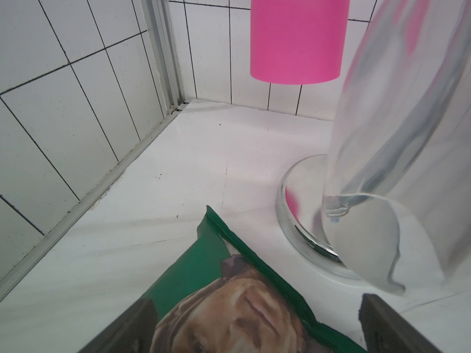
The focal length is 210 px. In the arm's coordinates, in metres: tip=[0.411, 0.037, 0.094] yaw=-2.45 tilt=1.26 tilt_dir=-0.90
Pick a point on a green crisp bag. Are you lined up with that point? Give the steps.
Green crisp bag: pixel (231, 290)
Going straight down, the gripper lands at: (244, 324)
Gap right in the picture ≈ -0.008 m
Gap up in the picture ≈ 0.018 m
Picture right, in the arm's axes = (cos(yaw), sin(yaw)) = (cos(-2.45), sin(-2.45)) = (-0.770, -0.638)
Picture up, in the arm's axes = (-sin(yaw), cos(yaw)) = (0.638, -0.770)
Move = gap right * picture right + gap up * picture up = -0.008 * (-0.770, -0.638) + 0.018 * (0.638, -0.770) = (0.018, -0.009) m
Target = tip + move = (0.411, 0.037) + (0.018, -0.009) = (0.429, 0.028) m
Length of the move = sqrt(0.018^2 + (-0.009)^2) = 0.02012 m
Lined up (within 0.02 m)? 0.02012 >= 0.02, so no
